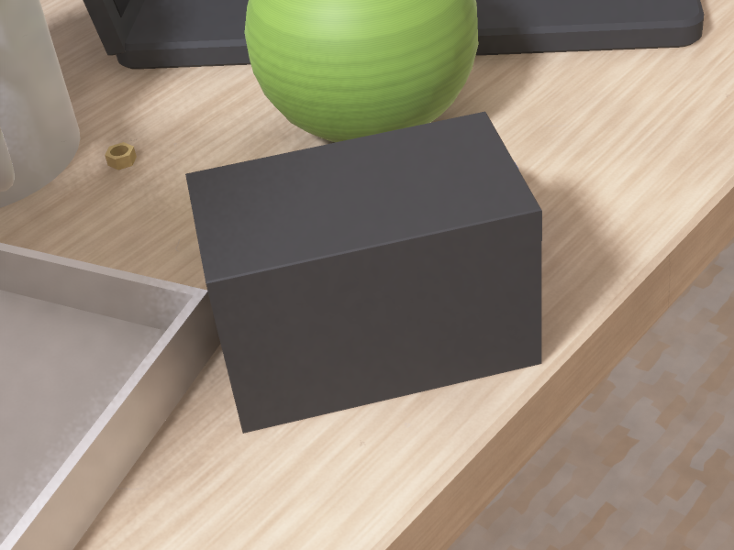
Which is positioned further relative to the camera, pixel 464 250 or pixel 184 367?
pixel 184 367

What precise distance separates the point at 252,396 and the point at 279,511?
0.033 metres

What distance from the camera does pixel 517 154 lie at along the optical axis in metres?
0.420

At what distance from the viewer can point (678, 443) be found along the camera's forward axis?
1.370 m

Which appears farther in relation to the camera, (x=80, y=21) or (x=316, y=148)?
(x=80, y=21)

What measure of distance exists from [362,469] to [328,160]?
8.6 centimetres

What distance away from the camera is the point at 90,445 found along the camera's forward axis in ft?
1.000

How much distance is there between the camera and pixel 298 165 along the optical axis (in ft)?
1.078

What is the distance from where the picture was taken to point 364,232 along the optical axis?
303 mm

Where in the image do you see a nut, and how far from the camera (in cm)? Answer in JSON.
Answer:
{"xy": [120, 156], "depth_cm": 43.4}

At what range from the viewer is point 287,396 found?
326mm

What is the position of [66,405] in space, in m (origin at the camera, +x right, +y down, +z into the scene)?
(-0.087, 0.038, 0.342)

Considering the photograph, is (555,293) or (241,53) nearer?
(555,293)

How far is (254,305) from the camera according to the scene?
30.3 cm

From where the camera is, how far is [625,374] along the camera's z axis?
146.0 centimetres

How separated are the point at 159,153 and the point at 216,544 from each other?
0.605 feet

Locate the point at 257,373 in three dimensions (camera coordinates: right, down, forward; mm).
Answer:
(-30, 27, 318)

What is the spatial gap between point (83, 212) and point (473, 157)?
16.1cm
